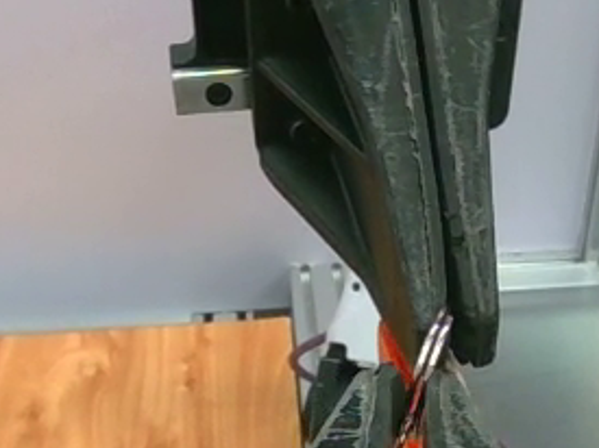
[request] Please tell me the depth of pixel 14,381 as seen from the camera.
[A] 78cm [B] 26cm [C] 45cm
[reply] A
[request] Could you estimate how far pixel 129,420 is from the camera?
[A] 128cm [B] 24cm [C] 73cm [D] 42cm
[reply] C
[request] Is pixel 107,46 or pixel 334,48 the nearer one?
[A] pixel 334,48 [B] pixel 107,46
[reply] A
